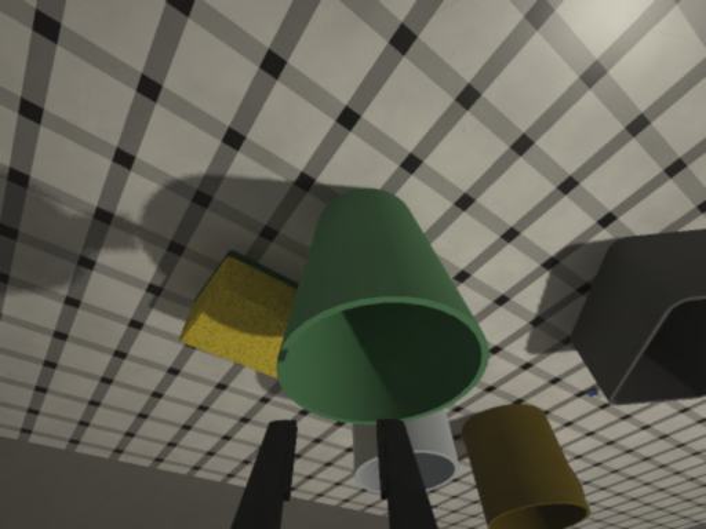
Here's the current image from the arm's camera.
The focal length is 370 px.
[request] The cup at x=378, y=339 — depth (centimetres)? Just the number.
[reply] 21.7
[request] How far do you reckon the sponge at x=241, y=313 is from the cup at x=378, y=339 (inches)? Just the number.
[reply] 3.3
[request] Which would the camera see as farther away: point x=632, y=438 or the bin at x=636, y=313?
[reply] point x=632, y=438
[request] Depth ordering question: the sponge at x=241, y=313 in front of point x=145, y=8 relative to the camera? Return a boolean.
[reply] false
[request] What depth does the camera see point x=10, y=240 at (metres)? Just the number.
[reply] 0.233
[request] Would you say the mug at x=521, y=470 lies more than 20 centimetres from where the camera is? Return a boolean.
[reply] true
